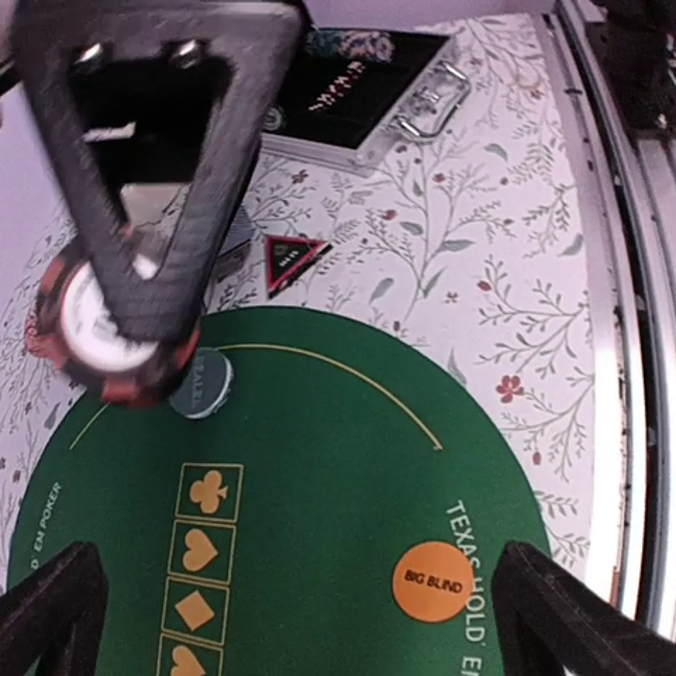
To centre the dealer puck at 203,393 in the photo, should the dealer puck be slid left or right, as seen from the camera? right
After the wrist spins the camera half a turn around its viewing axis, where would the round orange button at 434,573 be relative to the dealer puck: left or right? left
